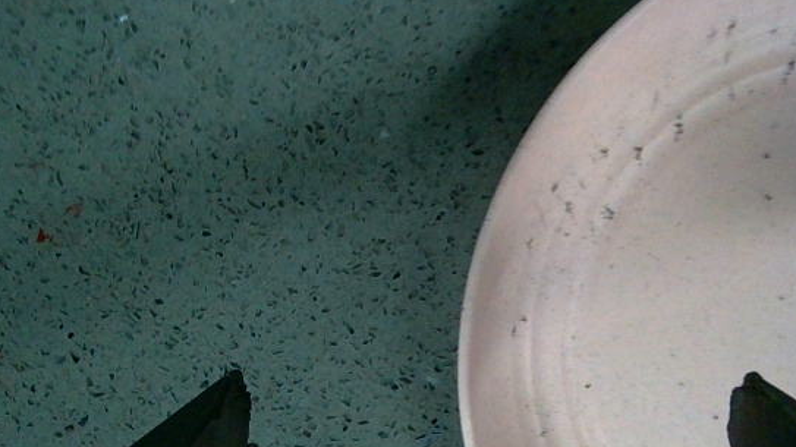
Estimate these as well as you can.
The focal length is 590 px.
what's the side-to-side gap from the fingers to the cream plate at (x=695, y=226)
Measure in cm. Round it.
Right: 7 cm.
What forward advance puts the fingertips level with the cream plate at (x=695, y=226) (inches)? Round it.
3 in.
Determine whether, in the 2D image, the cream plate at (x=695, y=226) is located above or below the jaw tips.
Above.
